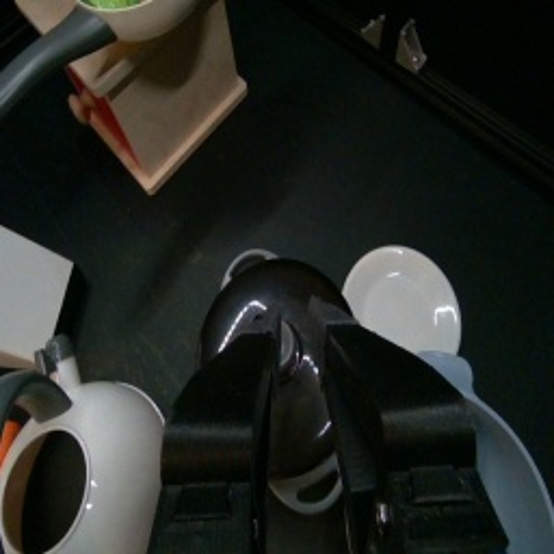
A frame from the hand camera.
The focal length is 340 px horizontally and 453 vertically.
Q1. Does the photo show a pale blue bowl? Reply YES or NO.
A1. YES

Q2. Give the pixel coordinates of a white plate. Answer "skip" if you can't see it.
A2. [405, 293]

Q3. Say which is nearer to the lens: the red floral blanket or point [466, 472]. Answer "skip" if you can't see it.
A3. skip

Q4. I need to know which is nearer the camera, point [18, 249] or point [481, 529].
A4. point [481, 529]

